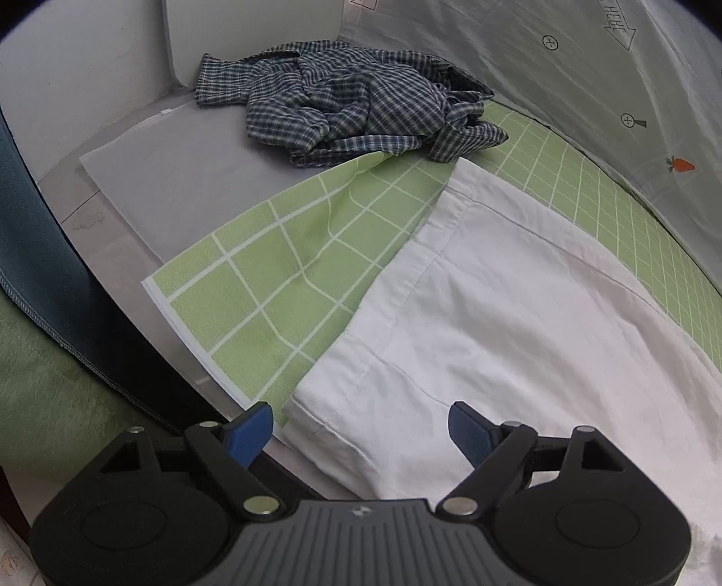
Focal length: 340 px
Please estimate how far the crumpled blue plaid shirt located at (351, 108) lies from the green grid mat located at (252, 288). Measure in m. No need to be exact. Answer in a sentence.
The crumpled blue plaid shirt located at (351, 108) and the green grid mat located at (252, 288) sit about 0.22 m from each other.
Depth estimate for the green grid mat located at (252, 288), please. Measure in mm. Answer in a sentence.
The green grid mat located at (252, 288) appears at a camera distance of 203 mm.
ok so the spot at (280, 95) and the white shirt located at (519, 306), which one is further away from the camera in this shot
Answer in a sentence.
Of the spot at (280, 95) and the white shirt located at (519, 306), the one sitting further away is the spot at (280, 95).
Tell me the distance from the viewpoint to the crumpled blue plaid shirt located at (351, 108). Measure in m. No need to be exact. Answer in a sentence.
From where the picture was taken, the crumpled blue plaid shirt located at (351, 108) is about 0.29 m away.
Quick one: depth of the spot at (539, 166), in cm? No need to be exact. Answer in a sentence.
The camera is separated from the spot at (539, 166) by 39 cm.
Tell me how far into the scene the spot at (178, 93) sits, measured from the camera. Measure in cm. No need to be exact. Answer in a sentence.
The camera sees the spot at (178, 93) at a depth of 37 cm.
